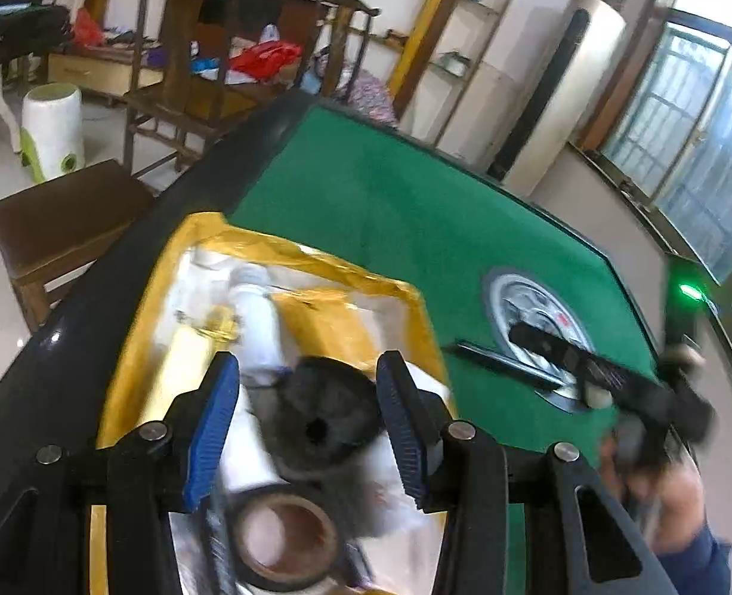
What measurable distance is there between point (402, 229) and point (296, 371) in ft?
0.934

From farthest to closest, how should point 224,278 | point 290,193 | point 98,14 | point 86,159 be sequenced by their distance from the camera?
point 98,14 > point 86,159 > point 290,193 > point 224,278

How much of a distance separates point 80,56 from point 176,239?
7.520ft

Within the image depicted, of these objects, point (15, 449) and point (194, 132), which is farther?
point (194, 132)

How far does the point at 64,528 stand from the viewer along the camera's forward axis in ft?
0.134

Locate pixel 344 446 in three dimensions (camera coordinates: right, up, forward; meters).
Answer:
(-0.008, -0.072, 0.169)

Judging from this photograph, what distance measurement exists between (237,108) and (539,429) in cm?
130.0

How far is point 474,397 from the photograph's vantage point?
297 mm

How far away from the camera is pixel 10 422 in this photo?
0.390 feet

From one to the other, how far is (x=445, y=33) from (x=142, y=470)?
2.325 meters

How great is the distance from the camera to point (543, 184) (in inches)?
81.17

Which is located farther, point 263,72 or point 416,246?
point 263,72

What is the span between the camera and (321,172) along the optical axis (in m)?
0.441

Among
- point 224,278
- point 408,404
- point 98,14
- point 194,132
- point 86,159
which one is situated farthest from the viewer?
point 98,14

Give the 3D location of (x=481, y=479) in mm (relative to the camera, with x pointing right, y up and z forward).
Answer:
(23, -35, 63)

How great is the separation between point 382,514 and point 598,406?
32.6cm

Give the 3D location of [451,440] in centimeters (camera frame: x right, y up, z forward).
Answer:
(1.9, -3.1, 7.5)

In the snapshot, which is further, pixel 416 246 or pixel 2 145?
pixel 2 145

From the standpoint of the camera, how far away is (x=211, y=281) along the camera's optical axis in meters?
0.227

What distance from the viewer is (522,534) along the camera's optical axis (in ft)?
0.729

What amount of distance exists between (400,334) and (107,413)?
21.0 cm

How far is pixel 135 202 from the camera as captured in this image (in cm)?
62.4

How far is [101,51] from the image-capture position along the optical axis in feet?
4.363
